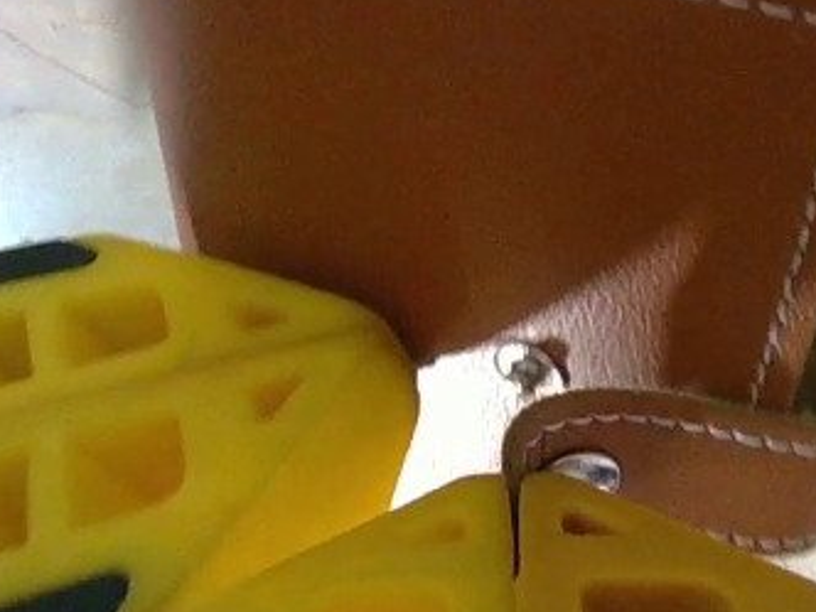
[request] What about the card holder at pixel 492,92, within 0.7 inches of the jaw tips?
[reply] no
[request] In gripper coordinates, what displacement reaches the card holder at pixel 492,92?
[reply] left by 0.1 inches; up by 1.6 inches; forward by 0.4 inches
